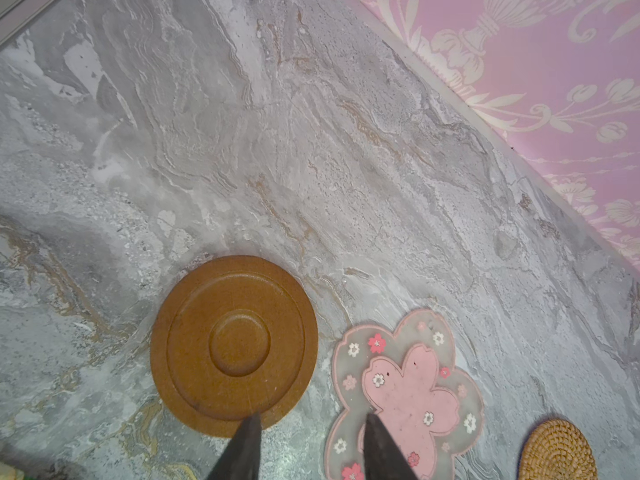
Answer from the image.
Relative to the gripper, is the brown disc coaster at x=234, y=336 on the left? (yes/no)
yes
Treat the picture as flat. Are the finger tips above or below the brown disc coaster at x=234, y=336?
below
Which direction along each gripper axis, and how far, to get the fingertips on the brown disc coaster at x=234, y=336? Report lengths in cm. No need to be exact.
5 cm left, 5 cm down, 10 cm forward
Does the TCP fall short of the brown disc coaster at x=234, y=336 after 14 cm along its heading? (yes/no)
no
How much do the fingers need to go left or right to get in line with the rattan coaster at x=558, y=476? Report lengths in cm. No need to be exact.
24 cm right
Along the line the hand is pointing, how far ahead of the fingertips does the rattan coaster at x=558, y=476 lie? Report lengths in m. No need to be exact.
approx. 0.11 m
